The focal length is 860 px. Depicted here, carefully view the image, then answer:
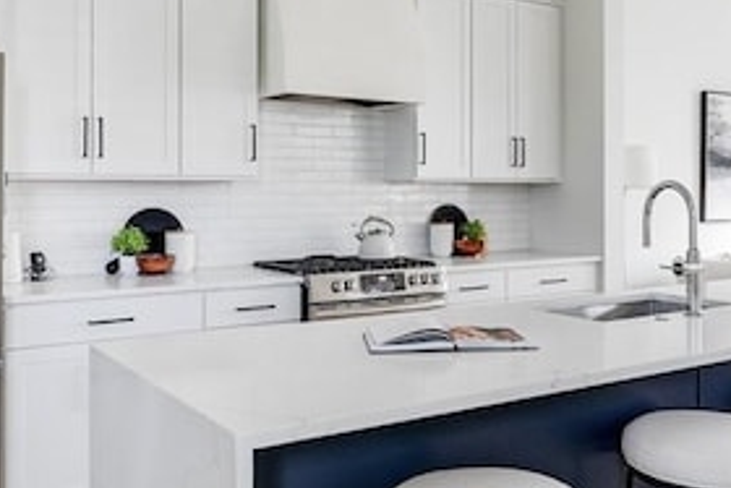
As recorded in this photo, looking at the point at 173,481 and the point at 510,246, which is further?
the point at 510,246

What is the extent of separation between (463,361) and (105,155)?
213 centimetres

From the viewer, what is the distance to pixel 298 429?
1.48 meters

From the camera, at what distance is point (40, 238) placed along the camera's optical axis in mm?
3690

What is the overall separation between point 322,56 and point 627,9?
8.93 ft

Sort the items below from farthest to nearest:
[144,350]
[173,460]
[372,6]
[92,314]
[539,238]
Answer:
[539,238], [372,6], [92,314], [144,350], [173,460]

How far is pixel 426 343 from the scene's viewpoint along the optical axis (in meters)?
2.03

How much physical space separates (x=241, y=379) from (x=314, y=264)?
2.13m

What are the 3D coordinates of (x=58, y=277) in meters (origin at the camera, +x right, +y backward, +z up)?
(-1.25, -3.67, -0.13)

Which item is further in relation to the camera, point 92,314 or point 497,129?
point 497,129

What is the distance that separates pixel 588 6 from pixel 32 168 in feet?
9.71

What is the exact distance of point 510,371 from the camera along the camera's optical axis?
1.80m

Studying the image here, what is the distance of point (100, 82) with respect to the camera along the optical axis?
11.5ft

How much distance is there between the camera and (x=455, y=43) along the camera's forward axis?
4.42m

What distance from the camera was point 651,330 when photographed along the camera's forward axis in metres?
2.25

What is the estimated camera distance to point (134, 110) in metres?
3.58

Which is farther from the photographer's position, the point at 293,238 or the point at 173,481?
the point at 293,238

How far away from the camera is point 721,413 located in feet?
7.20

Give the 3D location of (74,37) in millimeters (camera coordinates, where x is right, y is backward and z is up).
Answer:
(-1141, -3425, 820)

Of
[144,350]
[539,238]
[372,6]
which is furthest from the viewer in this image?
[539,238]

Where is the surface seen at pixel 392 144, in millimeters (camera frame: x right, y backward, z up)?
(151, -4503, 529)

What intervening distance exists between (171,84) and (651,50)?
3.62 metres

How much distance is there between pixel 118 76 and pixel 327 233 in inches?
53.6
